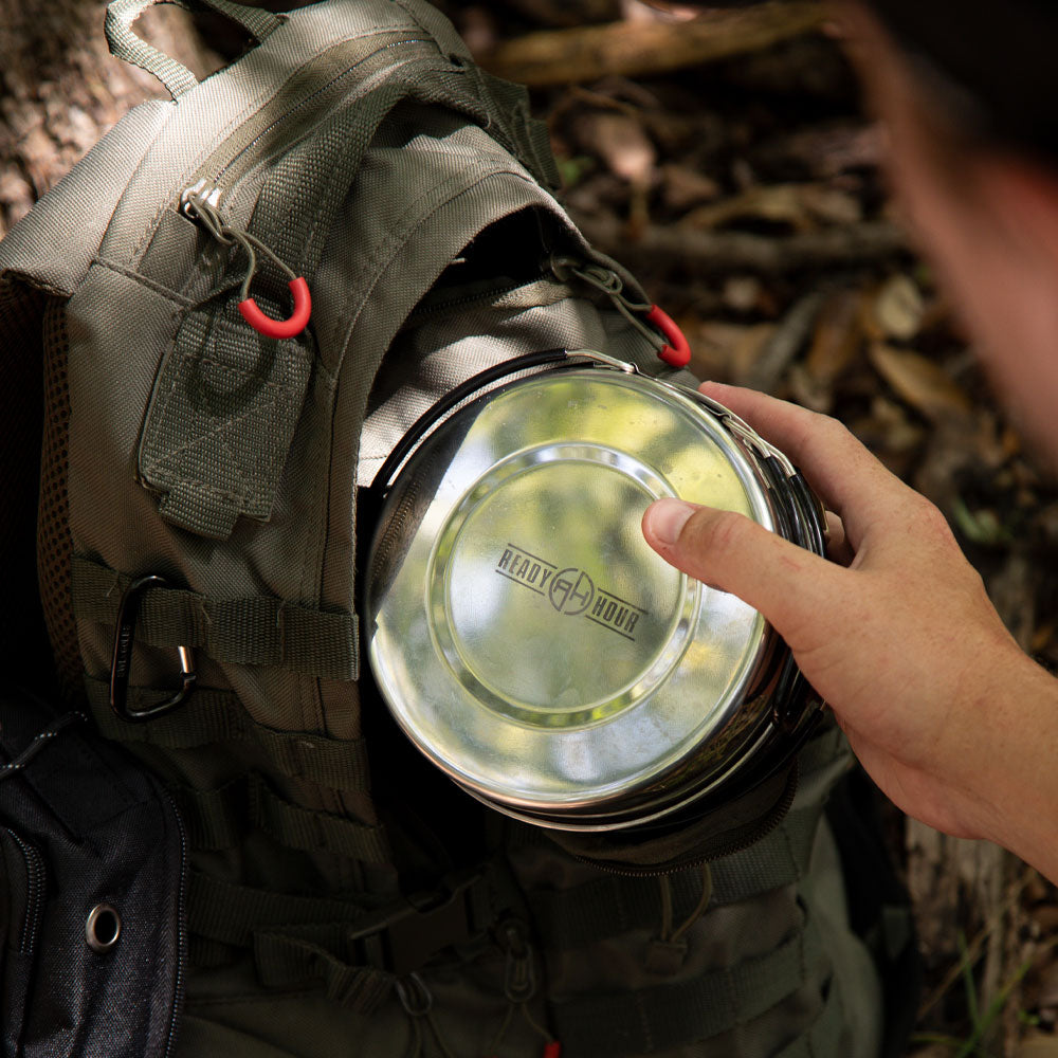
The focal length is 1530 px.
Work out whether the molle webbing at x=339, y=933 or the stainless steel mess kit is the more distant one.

the molle webbing

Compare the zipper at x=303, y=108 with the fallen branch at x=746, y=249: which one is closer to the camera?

the zipper

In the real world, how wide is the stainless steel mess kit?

176 mm

